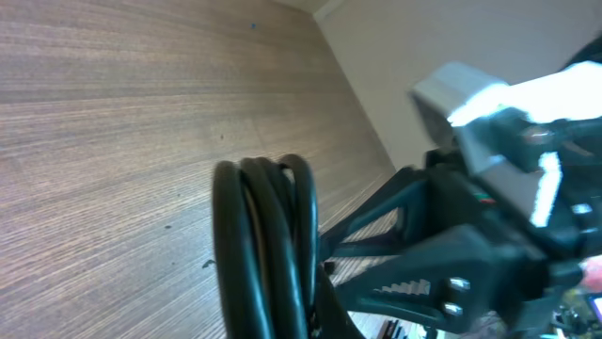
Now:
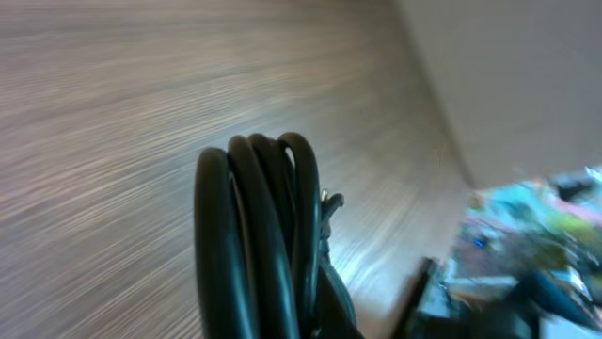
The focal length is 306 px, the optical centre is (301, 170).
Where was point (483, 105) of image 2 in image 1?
hidden
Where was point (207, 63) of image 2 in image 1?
[176, 153]
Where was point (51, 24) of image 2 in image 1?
[47, 132]
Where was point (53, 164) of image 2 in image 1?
[31, 247]
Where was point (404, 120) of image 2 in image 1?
[364, 190]
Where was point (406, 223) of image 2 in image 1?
hidden
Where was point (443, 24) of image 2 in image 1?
[394, 105]
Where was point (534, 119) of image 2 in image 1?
hidden
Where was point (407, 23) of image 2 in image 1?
[364, 105]
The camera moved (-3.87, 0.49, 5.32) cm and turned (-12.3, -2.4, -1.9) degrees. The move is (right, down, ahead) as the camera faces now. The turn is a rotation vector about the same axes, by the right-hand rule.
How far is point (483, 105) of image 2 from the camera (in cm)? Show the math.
In image 1: hidden, so can't triangulate
Depth by eye ≈ 74.5 cm
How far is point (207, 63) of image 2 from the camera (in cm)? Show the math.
In image 1: (176, 153)
Lens distortion: small
Without the rotation = (176, 153) rotated by (12.3, 2.4, 1.9) degrees = (188, 82)
Disparity in x = 188 − 207 = -19 px
Pixels from centre = 188 − 301 = -113 px
Depth = (focal length × move right − pixels from centre × move ahead) ÷ disparity = (306 × (-3.87) − (-113) × 5.32) ÷ (-19) = (-1184.22 − (-601.16)) ÷ (-19) = -583.06 ÷ (-19) = 30.7 cm
